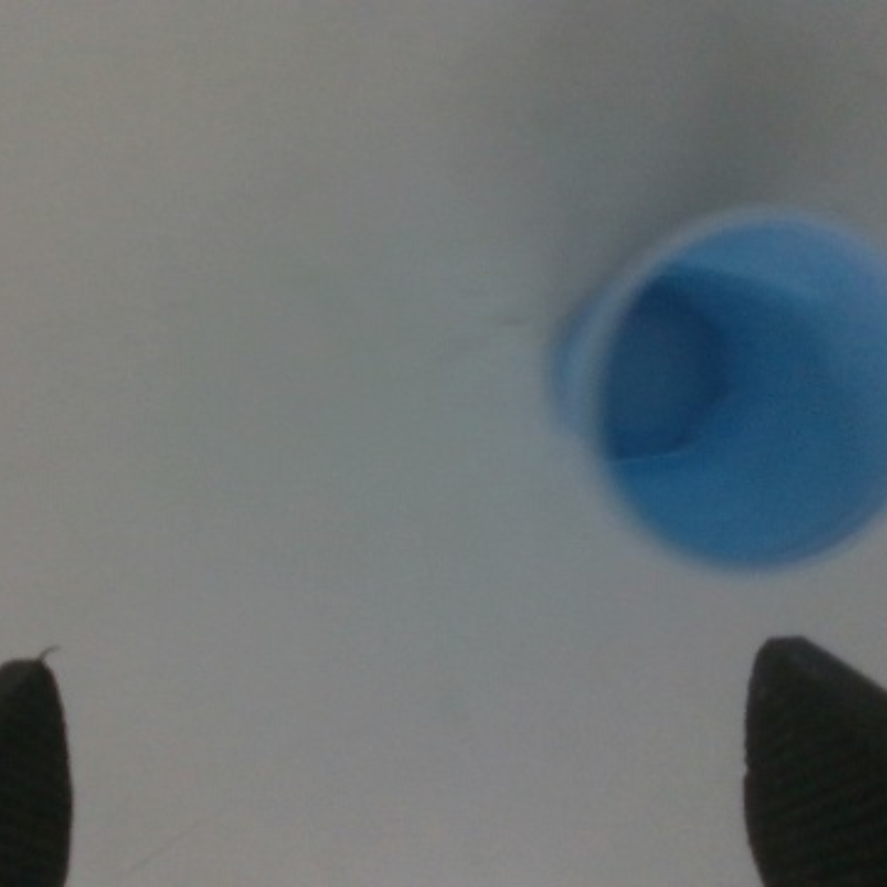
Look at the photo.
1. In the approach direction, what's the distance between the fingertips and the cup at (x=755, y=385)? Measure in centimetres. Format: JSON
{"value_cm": 15.4}
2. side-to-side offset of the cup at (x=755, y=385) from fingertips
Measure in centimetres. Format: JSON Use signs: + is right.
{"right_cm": 8.8}
